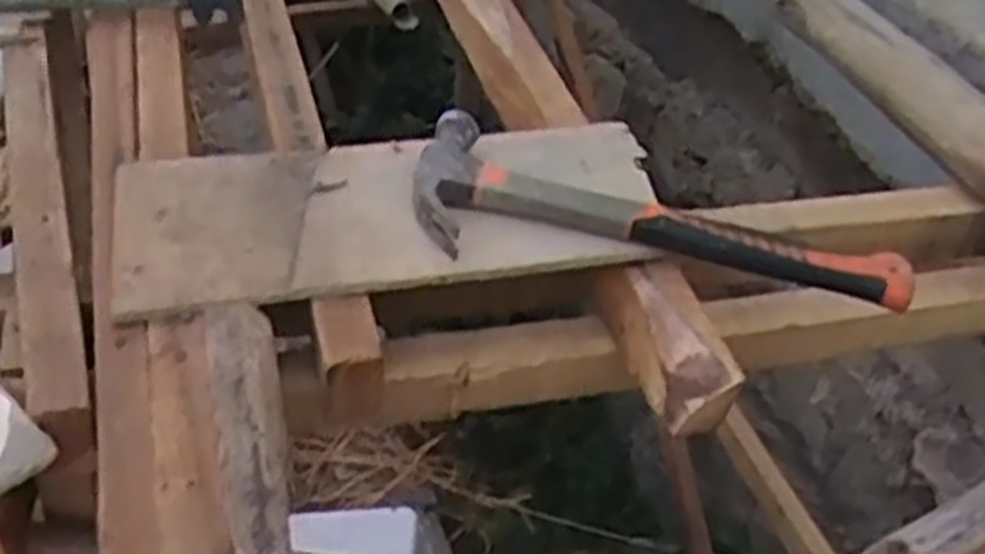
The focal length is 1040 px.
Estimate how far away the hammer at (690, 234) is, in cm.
68.9
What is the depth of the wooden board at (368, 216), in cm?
69.4
